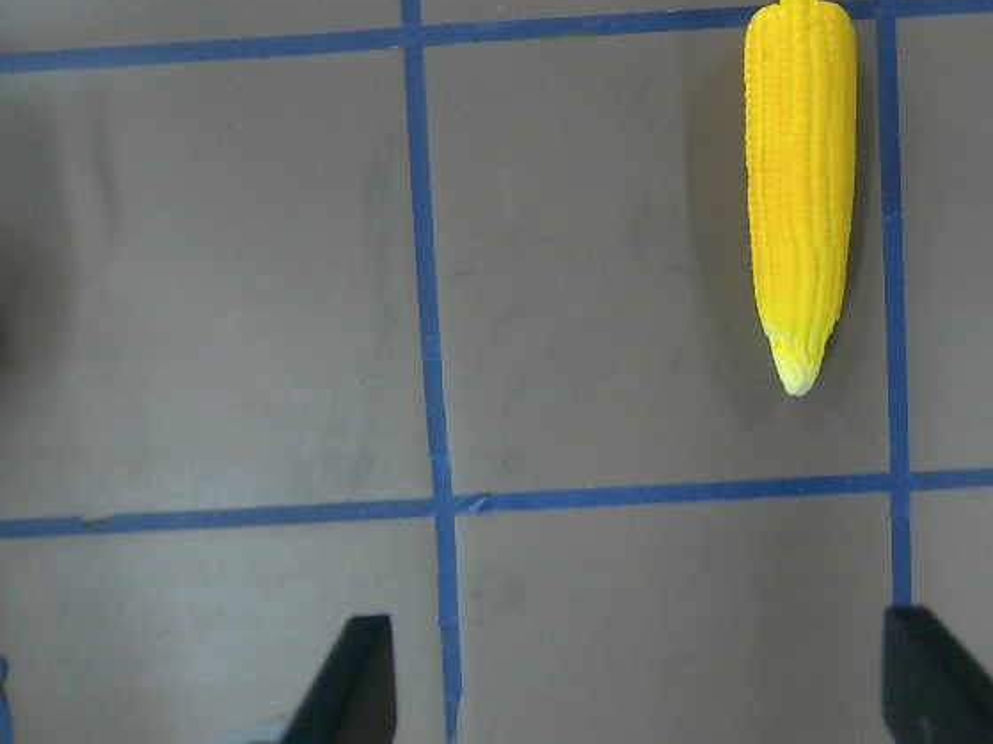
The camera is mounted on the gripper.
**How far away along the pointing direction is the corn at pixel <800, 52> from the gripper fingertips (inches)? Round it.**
I'd say 9 inches.

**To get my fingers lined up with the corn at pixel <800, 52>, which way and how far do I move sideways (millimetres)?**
88 millimetres to the right to line up with the corn at pixel <800, 52>.

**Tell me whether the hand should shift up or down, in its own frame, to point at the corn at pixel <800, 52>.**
To aim directly at the corn at pixel <800, 52>, the end effector must shift, in its own frame, up.

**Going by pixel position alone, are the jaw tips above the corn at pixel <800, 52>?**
No.

